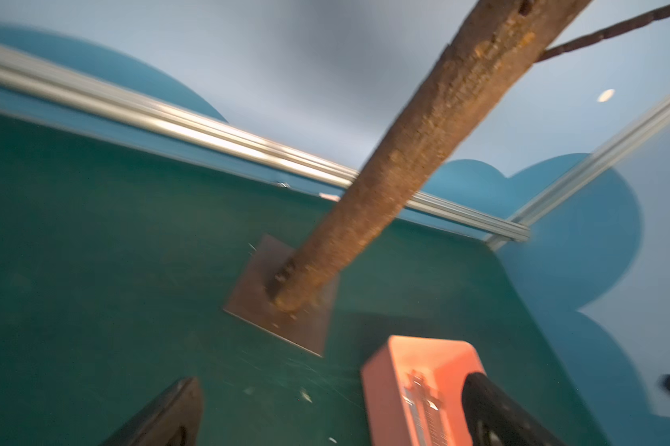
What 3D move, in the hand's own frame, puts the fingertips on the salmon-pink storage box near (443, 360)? 164 millimeters right / 278 millimeters down / 206 millimeters forward.
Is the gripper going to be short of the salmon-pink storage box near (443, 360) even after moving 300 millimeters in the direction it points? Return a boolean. False
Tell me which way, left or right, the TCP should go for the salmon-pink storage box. Right.
